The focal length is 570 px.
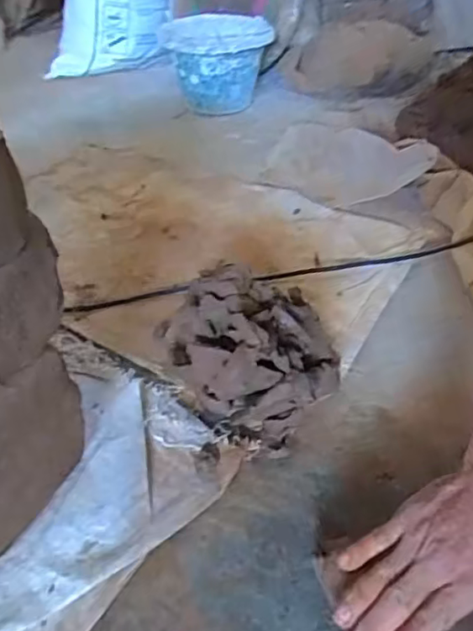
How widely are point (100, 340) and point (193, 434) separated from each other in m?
0.195

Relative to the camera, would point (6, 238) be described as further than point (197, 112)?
No

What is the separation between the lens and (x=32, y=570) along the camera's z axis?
0.497m

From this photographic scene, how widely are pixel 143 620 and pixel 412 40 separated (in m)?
1.391

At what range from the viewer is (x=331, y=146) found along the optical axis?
101.2 centimetres

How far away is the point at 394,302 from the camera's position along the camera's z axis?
0.774 metres

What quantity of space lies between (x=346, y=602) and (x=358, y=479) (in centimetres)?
15.9

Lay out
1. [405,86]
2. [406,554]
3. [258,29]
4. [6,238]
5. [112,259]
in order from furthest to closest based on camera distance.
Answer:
[405,86], [258,29], [112,259], [406,554], [6,238]

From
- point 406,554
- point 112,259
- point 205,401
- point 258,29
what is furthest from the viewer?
point 258,29

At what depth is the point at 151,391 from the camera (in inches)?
25.89

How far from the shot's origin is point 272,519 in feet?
1.814

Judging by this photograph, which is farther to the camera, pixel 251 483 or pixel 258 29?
pixel 258 29

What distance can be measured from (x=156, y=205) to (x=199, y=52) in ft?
1.352

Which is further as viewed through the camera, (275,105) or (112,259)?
(275,105)

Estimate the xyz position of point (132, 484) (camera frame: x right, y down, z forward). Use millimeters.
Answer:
(-104, 168, 567)

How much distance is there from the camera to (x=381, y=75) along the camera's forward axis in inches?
52.30

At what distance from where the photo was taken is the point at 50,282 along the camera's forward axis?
1.400 ft

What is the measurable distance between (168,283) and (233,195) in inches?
9.53

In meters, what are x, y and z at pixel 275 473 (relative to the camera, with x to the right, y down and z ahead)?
(0.041, 0.163, 0.590)

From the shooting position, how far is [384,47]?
1.343 meters

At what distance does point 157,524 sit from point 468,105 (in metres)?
0.837

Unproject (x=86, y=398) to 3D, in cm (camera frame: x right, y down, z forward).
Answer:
(-17.6, 9.7, 66.3)

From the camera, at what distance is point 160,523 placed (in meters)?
0.539
